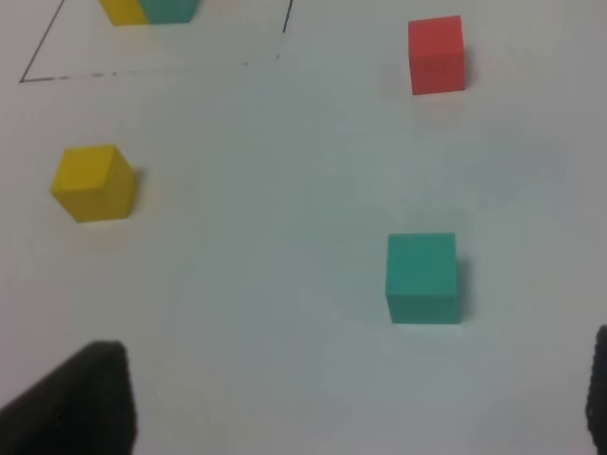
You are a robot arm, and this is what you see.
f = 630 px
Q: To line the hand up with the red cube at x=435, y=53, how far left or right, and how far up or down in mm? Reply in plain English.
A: Correction is 75 millimetres right and 1 millimetre up.
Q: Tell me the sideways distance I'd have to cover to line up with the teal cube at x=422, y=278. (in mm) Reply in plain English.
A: It comes to 50 millimetres right.
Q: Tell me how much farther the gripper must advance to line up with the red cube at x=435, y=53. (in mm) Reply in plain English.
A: 374 millimetres along the approach axis.
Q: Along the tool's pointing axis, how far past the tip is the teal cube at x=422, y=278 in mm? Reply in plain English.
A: 221 millimetres.
